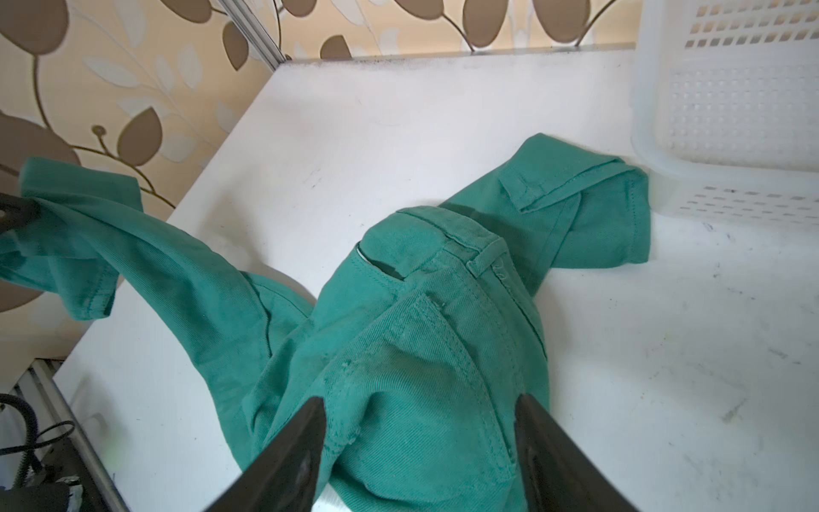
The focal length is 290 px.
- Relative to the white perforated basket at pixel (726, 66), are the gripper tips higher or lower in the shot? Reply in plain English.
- The gripper tips are lower in the shot.
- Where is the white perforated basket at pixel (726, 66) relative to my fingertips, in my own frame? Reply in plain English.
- To bring the fingertips to the white perforated basket, the gripper must move 32.3 centimetres right, 11.2 centimetres up and 27.7 centimetres forward.
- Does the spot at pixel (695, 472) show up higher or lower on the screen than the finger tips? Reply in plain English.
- In the frame, the spot at pixel (695, 472) appears lower than the finger tips.
